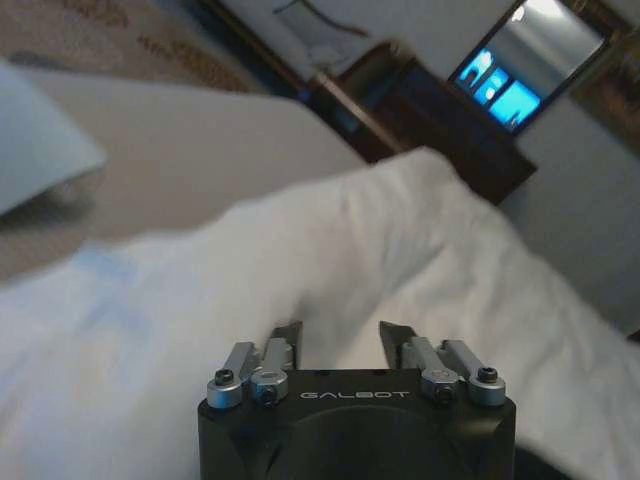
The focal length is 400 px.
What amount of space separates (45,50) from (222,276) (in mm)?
1737

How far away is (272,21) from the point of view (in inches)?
106.04

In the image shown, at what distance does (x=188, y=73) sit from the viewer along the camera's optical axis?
216.5 centimetres

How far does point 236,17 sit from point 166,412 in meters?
3.155

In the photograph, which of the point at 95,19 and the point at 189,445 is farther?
the point at 95,19

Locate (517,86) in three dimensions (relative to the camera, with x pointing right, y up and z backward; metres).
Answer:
(1.434, 1.179, -2.876)

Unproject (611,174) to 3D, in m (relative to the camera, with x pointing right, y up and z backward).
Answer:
(2.112, 0.532, -2.860)

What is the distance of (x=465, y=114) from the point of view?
2.643 meters

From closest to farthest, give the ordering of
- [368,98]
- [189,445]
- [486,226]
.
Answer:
1. [189,445]
2. [486,226]
3. [368,98]

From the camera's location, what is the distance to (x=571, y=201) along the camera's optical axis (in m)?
2.995

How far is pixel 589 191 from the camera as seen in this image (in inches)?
115.59

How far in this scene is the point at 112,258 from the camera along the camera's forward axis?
0.660ft

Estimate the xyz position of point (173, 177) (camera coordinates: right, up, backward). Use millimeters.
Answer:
(-233, 110, -620)

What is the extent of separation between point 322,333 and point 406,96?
9.164 ft

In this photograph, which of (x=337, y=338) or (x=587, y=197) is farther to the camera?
(x=587, y=197)

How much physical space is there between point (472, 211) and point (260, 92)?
2.064m

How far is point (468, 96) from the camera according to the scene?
9.816ft

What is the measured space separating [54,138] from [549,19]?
328.3 cm

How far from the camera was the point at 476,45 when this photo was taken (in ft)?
9.479

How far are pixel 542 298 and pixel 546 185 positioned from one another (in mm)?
2600

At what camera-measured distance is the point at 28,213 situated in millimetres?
400

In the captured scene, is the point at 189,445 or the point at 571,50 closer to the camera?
the point at 189,445

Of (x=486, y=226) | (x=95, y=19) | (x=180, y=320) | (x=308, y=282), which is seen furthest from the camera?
(x=95, y=19)
